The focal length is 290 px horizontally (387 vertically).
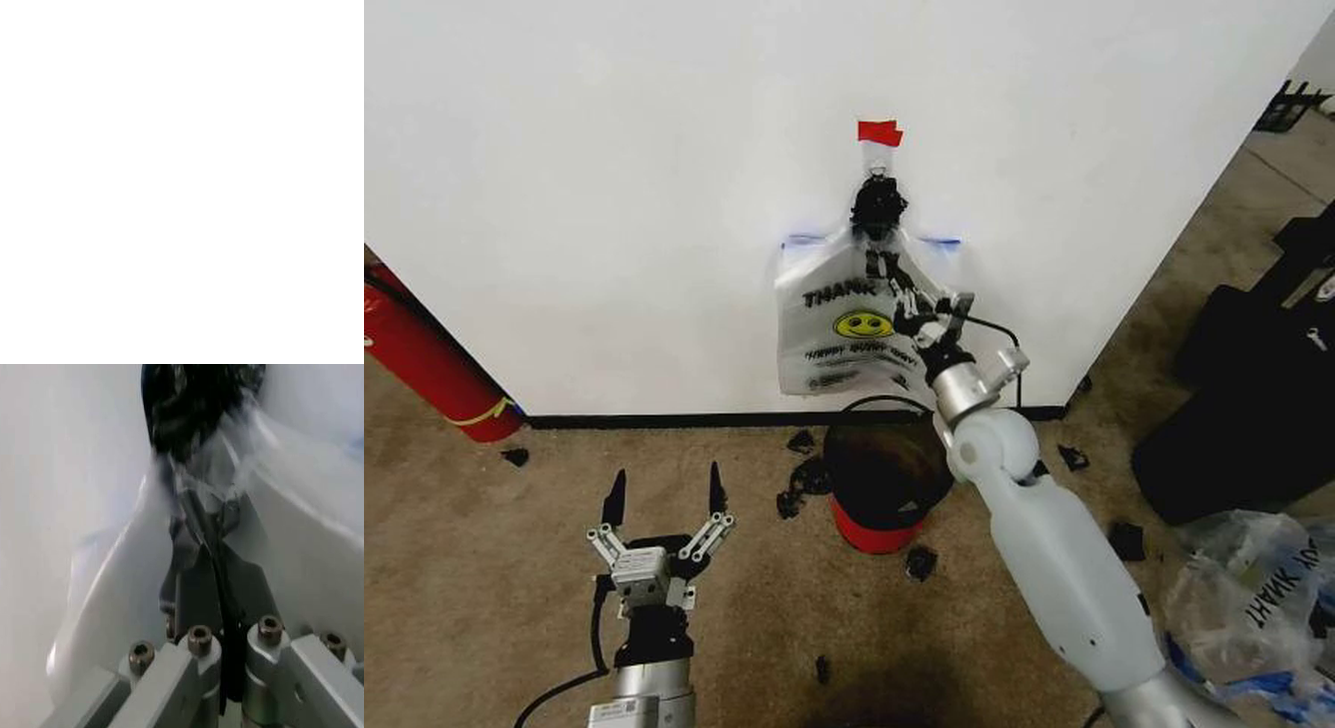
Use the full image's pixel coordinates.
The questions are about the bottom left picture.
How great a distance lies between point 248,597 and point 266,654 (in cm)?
2.3

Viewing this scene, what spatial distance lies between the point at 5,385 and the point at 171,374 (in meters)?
0.228

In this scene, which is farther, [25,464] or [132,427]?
[25,464]

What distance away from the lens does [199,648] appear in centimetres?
8.5

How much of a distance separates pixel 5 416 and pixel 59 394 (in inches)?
3.41

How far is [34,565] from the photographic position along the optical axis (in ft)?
1.152

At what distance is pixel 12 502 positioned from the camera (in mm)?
342

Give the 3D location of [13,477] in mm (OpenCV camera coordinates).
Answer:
(-193, -58, 329)

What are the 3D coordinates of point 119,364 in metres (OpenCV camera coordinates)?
(-0.050, -0.108, 0.232)

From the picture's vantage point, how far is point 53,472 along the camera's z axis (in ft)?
0.973

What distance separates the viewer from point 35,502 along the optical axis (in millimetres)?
321

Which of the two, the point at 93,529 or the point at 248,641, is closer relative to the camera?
the point at 248,641

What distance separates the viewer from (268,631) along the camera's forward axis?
0.087 meters

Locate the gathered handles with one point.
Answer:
(198, 484)

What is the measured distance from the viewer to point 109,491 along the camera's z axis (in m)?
0.267

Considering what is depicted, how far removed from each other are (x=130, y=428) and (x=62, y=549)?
5.57 inches

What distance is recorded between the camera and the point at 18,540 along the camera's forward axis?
0.355m

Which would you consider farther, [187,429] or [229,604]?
[187,429]
